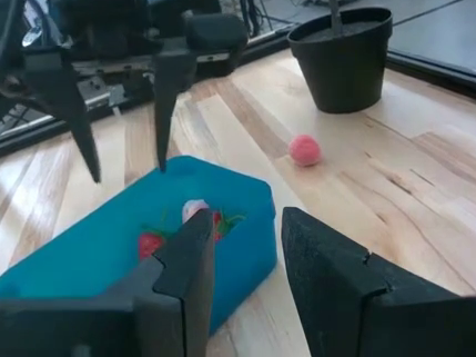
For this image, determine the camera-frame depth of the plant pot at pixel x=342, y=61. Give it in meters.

0.402 meters.

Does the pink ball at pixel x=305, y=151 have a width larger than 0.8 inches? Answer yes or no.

Yes.

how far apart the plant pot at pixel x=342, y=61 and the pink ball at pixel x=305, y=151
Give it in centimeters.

11.5 centimeters.

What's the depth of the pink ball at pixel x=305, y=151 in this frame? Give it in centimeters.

37.4 centimeters.

